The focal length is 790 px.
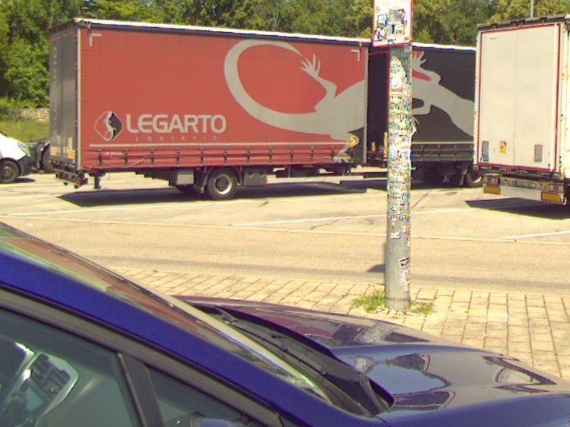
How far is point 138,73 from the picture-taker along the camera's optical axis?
17.8 meters

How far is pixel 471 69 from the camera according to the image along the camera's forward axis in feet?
57.9

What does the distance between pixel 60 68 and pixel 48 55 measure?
5.50 ft

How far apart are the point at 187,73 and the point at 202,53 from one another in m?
0.59

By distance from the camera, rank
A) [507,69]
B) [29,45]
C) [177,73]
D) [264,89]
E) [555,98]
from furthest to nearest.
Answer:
[29,45] > [264,89] > [177,73] > [507,69] > [555,98]

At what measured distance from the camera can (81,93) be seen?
1724cm

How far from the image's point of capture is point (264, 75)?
19456mm

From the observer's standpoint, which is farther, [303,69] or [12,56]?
[12,56]

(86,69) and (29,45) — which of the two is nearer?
(86,69)

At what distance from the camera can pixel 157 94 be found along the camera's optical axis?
715 inches

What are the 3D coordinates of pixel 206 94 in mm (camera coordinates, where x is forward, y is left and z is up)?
(18728, 1887, 2737)

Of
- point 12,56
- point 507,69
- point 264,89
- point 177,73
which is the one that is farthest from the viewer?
point 12,56

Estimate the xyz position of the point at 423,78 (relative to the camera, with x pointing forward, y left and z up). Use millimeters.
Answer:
(21879, -3895, 3637)

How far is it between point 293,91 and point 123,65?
14.6ft

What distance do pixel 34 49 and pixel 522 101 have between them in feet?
101

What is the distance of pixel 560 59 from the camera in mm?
15609

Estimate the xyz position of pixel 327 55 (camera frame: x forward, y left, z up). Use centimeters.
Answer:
(2028, -112, 396)

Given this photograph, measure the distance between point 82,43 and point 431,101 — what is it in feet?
32.9

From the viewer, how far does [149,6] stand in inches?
1749

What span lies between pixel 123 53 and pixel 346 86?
241 inches

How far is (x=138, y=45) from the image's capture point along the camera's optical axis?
1776 cm

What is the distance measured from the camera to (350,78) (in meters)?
20.7

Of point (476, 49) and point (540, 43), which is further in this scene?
point (476, 49)
